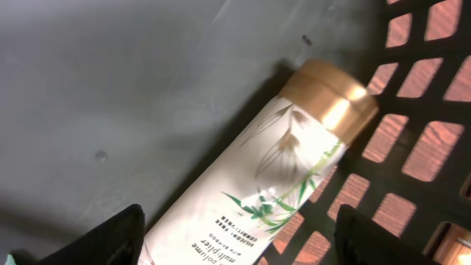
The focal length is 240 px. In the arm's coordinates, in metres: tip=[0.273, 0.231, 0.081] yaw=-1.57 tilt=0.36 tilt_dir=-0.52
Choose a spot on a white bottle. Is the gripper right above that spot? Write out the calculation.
White bottle: at (219, 225)
Going straight down, the gripper lands at: (215, 164)
Error right in the image ≈ -0.001 m
Error up in the image ≈ -0.026 m
Image right, in the arm's axes = (cos(yaw), sin(yaw)) = (cos(-1.57), sin(-1.57)) = (0.001, -1.000)
Image up, in the arm's axes = (-sin(yaw), cos(yaw)) = (1.000, 0.001)
Move = error right × image right + error up × image up = -0.001 × (0.001, -1.000) + (-0.026) × (1.000, 0.001) = (-0.026, 0.001) m
Goal = tip + move = (0.273, 0.231) + (-0.026, 0.001) = (0.247, 0.232) m
Distance to move = √((-0.026)² + 0.001²) = 0.026 m
Lined up (within 0.02 m)? 0.026 ≥ 0.02, so no
